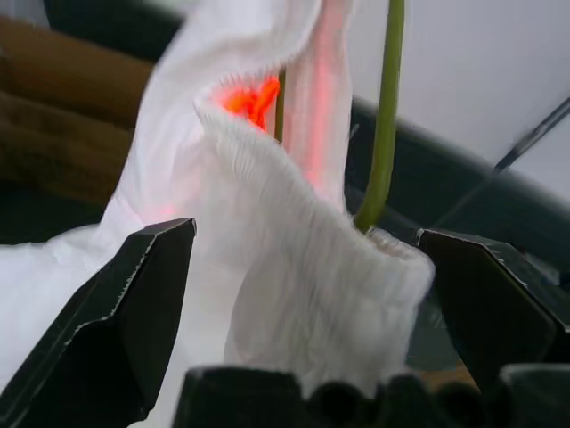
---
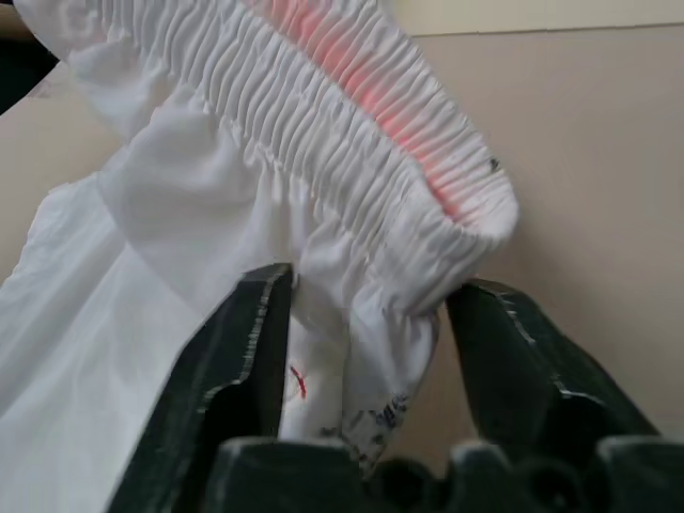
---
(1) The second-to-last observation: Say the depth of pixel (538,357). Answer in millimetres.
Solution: 61 millimeters.
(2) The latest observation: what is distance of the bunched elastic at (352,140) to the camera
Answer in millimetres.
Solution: 91 millimeters.
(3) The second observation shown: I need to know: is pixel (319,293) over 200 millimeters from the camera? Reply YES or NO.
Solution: NO.
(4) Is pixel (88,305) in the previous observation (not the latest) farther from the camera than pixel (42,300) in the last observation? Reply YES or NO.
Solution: NO.
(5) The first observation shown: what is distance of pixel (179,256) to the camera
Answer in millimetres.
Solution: 87 millimeters.
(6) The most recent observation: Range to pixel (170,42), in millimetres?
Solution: 102 millimeters.
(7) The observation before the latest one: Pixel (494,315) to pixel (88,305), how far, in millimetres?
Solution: 77 millimeters.
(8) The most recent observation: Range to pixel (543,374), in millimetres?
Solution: 63 millimeters.
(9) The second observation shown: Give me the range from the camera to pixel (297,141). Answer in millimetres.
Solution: 97 millimeters.
